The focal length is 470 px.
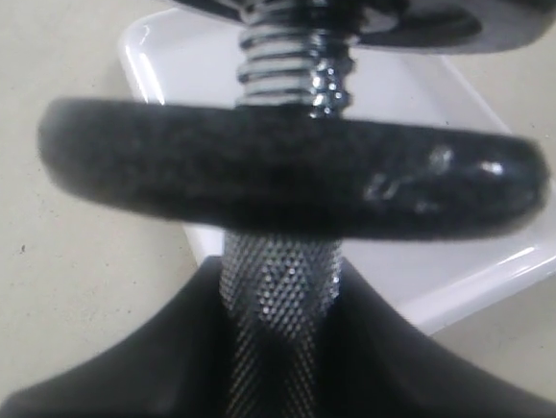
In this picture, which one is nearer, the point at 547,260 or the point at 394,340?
the point at 394,340

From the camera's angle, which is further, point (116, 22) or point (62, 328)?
point (116, 22)

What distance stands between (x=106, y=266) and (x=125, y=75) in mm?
135

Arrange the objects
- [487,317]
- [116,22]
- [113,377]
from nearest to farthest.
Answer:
[113,377], [487,317], [116,22]

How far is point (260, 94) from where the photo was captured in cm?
8.5

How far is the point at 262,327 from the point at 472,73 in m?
0.26

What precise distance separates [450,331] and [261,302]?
0.567 feet

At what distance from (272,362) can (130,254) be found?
18.4 centimetres

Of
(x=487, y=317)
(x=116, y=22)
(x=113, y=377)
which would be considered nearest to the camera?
(x=113, y=377)

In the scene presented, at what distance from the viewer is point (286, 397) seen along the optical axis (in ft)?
0.29

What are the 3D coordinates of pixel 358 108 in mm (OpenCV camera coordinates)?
(49, -62, 285)

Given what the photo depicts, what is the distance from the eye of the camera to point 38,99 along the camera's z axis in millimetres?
308

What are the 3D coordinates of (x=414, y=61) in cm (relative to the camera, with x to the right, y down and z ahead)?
(8.7, -9.4, 29.7)

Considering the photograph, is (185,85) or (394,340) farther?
(185,85)

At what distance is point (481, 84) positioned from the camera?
0.941 feet

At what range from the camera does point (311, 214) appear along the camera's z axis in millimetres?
65

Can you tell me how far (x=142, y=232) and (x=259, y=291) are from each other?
18.7 centimetres

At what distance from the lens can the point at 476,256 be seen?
9.65 inches

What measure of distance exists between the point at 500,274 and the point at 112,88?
255mm

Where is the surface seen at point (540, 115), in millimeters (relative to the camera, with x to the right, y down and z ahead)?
(153, -55, 276)

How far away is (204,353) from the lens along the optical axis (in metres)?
0.07

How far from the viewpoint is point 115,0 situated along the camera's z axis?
1.134 ft

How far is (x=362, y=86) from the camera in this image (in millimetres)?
291
